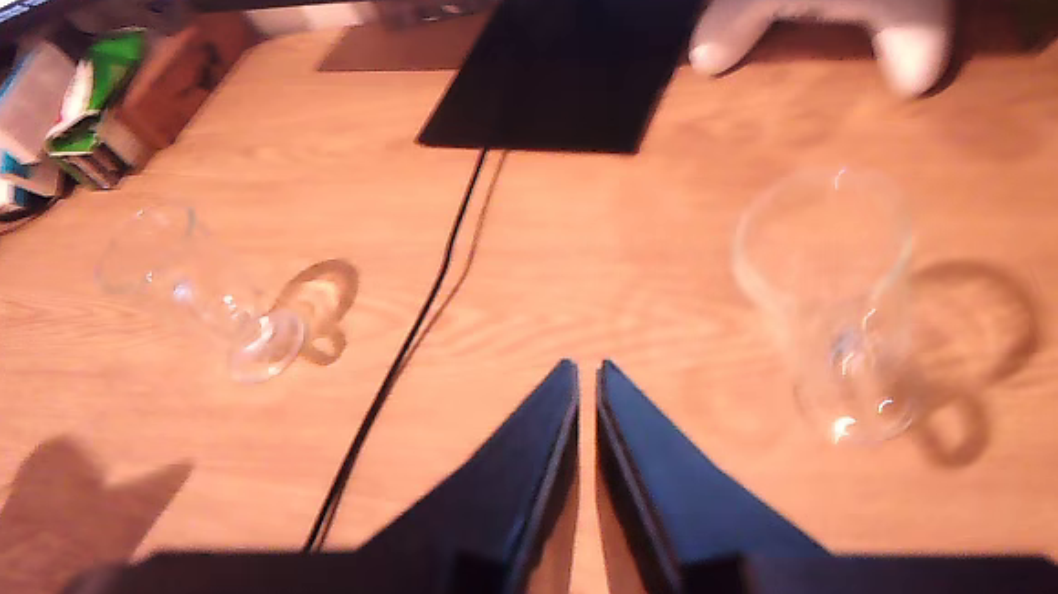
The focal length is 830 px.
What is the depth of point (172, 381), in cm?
55.6
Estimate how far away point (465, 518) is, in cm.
8.4
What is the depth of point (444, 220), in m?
0.561
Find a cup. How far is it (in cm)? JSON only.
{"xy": [823, 243], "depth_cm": 43.9}
